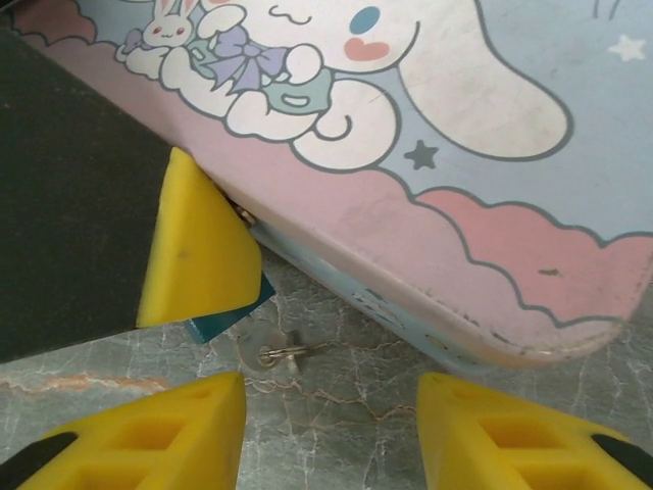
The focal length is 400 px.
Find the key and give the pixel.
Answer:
[282,354]

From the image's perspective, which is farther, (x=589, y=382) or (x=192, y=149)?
(x=589, y=382)

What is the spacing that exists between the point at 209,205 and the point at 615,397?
0.147 m

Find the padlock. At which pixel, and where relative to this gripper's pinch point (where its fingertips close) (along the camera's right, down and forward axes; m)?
(228, 321), offset (-0.027, -0.014, 0.011)

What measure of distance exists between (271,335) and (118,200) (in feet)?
0.314

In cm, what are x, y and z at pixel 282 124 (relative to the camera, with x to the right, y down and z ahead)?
(-1.0, -2.4, 8.0)

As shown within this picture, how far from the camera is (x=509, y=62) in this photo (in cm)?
7.2

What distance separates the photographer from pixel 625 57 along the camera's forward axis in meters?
0.066

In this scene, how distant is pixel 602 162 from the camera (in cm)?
6.4

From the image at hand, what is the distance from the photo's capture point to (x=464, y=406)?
0.073 metres

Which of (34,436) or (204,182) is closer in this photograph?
(204,182)

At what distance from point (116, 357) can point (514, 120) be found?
0.535 feet

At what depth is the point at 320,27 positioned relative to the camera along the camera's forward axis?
8.5 cm

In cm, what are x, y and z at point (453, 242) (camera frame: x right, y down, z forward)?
(2.0, 0.0, 6.3)

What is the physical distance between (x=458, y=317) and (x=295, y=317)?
0.103 m

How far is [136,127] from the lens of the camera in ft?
0.248

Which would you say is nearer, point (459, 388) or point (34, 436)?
point (459, 388)

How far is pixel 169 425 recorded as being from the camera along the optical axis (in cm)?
7.2

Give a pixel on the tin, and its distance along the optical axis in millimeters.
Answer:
(428, 154), 71 millimeters

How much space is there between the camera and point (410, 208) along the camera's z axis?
68mm
